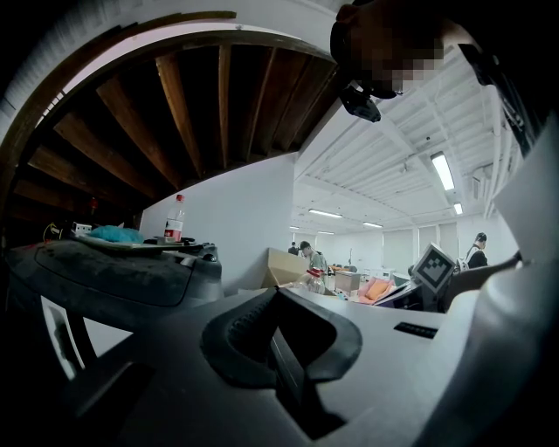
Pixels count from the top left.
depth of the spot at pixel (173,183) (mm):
1046
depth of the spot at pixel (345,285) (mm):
3854
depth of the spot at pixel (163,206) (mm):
1135
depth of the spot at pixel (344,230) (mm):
5299
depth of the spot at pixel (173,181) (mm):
1032
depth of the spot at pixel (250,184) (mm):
1488
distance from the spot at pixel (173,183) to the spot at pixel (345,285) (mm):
4966
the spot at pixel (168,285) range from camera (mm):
187
